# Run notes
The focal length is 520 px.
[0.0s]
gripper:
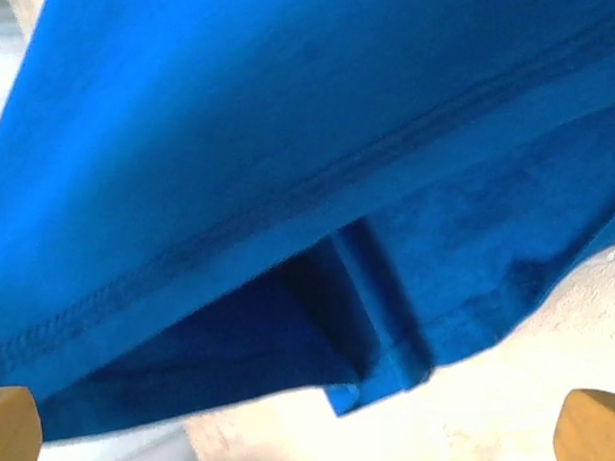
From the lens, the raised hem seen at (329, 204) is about 10.4 cm away.
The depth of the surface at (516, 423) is 18.7 cm.
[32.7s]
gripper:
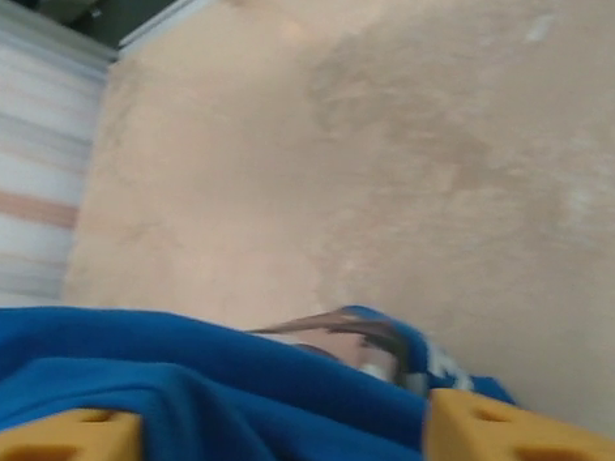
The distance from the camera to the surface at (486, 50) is 29.2 cm.
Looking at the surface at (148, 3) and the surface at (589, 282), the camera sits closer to the surface at (589, 282).
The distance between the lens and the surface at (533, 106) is 26.5 cm.
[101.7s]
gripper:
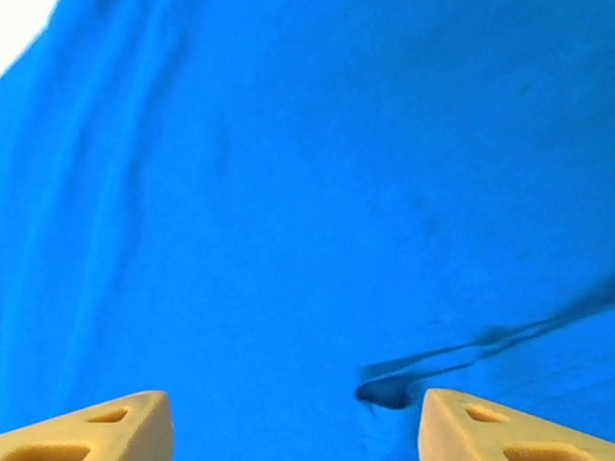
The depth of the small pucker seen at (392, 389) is 19.4 cm.
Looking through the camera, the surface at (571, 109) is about 15.9 cm away.
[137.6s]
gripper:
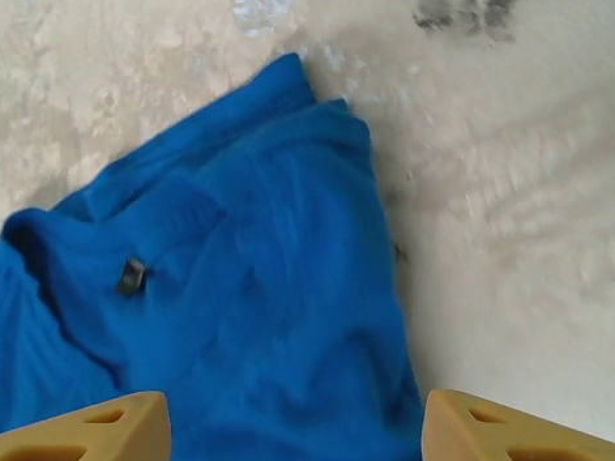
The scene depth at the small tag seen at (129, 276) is 21.4 cm.
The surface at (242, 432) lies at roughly 16.9 cm from the camera.
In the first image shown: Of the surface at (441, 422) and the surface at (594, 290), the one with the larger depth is the surface at (441, 422).
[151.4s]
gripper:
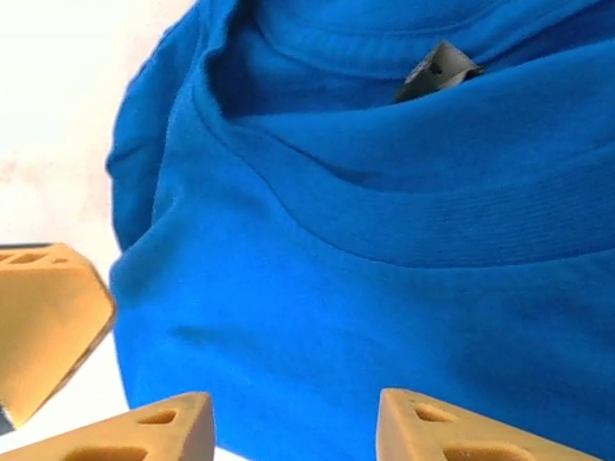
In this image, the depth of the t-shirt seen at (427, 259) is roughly 11.2 cm.
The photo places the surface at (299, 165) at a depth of 13.6 cm.
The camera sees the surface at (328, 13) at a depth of 14.2 cm.
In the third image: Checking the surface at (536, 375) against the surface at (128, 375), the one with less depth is the surface at (536, 375).
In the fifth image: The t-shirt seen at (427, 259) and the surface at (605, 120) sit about 4.2 cm from each other.
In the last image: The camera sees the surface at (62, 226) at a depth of 36.5 cm.
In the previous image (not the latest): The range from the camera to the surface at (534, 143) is 14.1 cm.
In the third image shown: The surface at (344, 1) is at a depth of 19.2 cm.
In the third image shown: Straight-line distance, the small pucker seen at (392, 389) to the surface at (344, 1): 14.6 cm.
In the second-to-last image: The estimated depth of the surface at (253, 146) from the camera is 14.9 cm.
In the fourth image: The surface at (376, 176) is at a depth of 16.8 cm.
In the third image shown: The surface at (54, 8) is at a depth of 27.0 cm.
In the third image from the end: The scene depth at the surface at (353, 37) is 19.1 cm.
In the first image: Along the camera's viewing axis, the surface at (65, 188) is 11.1 cm out.
